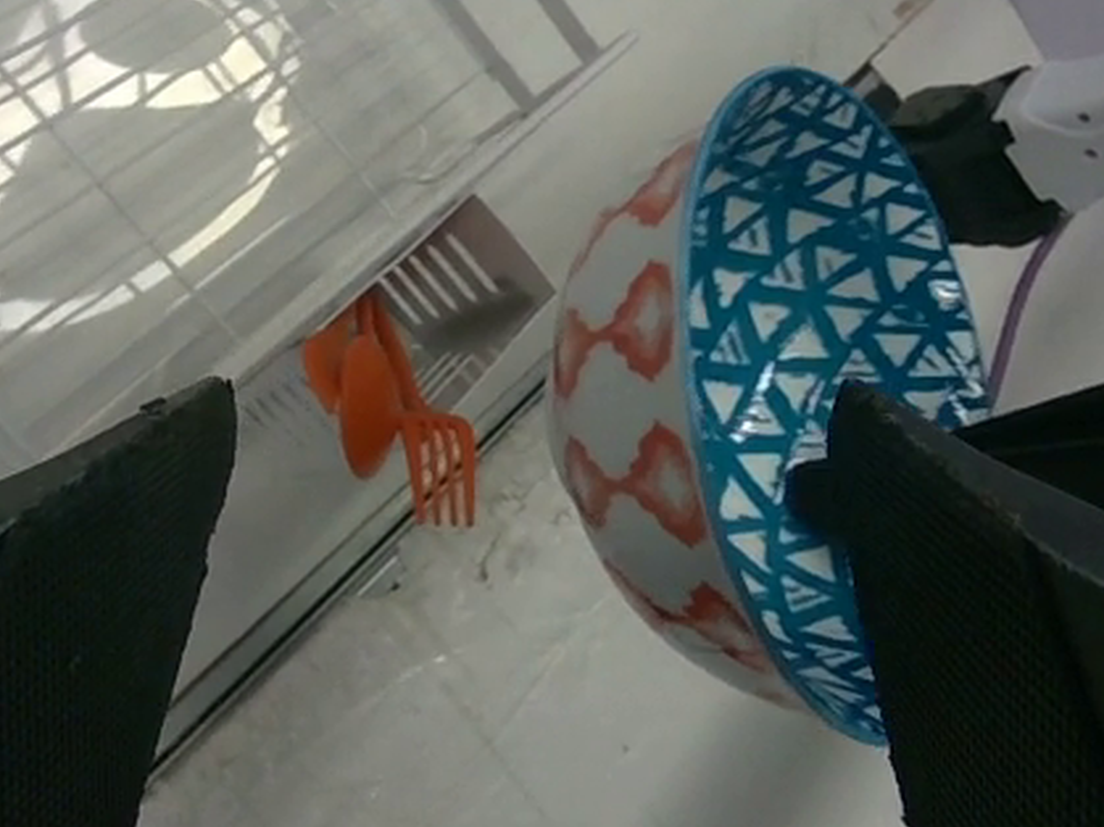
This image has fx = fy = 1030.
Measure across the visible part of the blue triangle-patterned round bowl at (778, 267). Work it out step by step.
Physical size ≈ 10.8 cm
Edges: (682, 652), (853, 95)
Size in the image = √((853 − 682)² + (652 − 95)²) = 583 px
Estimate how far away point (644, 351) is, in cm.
16.2
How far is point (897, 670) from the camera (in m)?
0.112
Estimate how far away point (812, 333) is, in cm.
22.9
